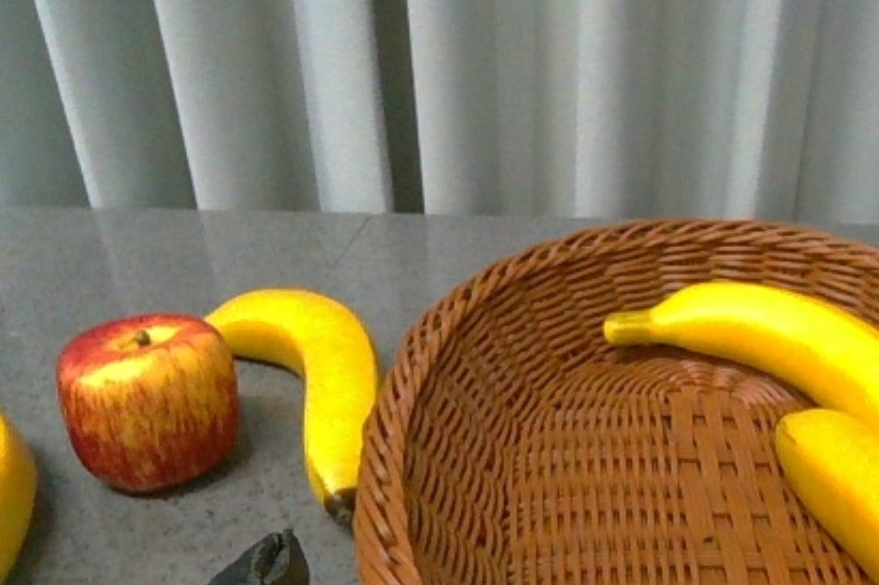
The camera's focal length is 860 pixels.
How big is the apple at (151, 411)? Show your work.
Physical span: about 7.5 cm
Opposite edges: (135, 315), (164, 487)
Span in pixels = sqrt((164 - 135)^2 + (487 - 315)^2) = 174 px
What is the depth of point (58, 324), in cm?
48.5
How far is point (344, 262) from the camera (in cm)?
56.3
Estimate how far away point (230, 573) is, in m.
0.088
